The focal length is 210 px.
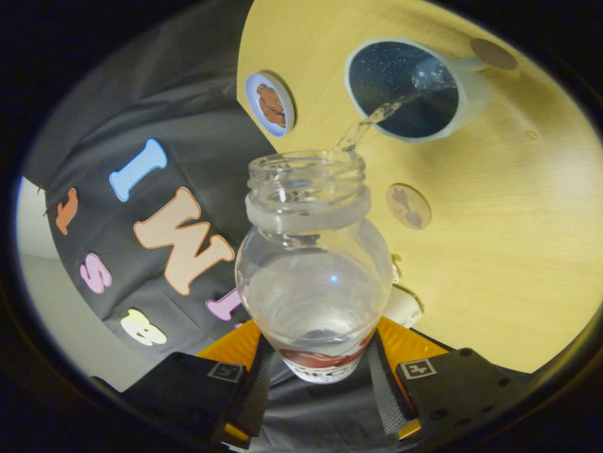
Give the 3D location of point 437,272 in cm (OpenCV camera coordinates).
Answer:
(26.0, 10.0, 32.5)

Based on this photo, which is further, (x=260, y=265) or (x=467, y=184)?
(x=467, y=184)

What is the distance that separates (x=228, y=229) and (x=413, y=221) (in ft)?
1.904

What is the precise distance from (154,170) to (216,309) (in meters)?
0.655

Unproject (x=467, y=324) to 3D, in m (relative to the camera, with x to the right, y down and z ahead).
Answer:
(0.376, 0.259, 0.306)

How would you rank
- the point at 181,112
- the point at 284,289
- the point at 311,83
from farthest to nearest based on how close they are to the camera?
1. the point at 181,112
2. the point at 311,83
3. the point at 284,289

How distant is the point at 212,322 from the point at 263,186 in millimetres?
837

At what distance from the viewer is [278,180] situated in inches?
2.56

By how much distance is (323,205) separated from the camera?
6.5cm

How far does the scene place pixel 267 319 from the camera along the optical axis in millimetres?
74

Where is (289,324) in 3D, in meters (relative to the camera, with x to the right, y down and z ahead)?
(-0.006, 0.043, 0.072)

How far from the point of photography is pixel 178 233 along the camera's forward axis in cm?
64.8

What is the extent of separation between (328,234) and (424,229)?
291 mm

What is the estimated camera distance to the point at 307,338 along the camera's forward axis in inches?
2.82

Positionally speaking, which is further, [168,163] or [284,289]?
[168,163]

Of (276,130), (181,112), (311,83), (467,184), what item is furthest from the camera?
(181,112)

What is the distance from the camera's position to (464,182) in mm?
174

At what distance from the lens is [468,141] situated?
138 mm

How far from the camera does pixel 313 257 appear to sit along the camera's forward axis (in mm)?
71

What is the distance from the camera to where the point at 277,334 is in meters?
0.075

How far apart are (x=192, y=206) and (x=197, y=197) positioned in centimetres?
4.2

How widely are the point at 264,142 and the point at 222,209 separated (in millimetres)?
313
